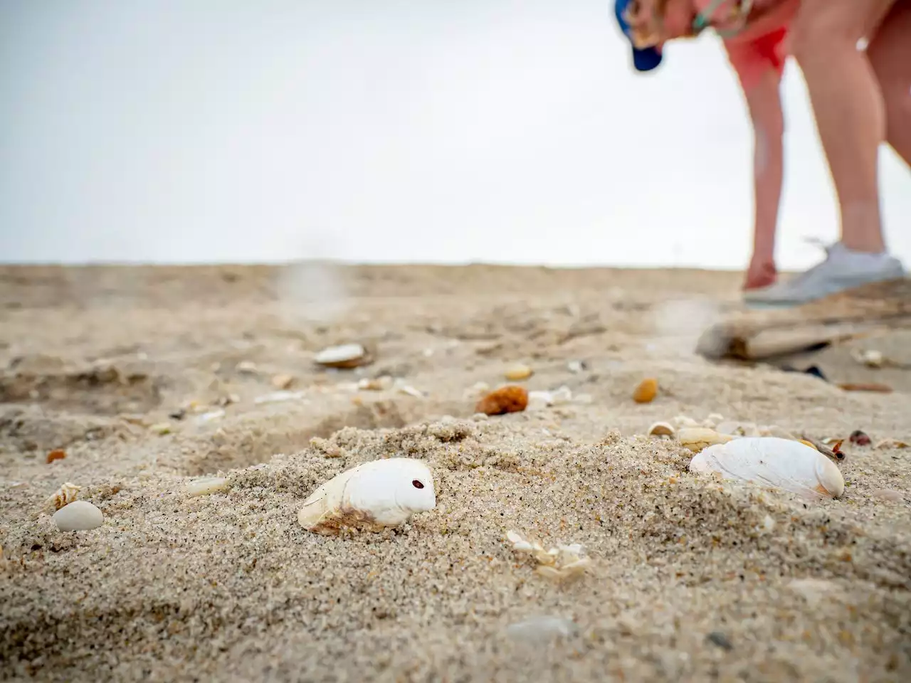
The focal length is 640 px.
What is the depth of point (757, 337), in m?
0.98
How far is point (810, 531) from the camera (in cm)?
41.8
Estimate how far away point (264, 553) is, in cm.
45.3
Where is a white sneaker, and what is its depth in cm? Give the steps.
Location: (832, 277)
Endpoints: (748, 301), (899, 260)
Apparent size = √((899 − 748)² + (301 − 260)²) = 156 px
Real size ≈ 25.0 cm
Distance from the camera = focal length × real size ÷ apparent size = 640 × 25.0 ÷ 156 = 102.6 cm
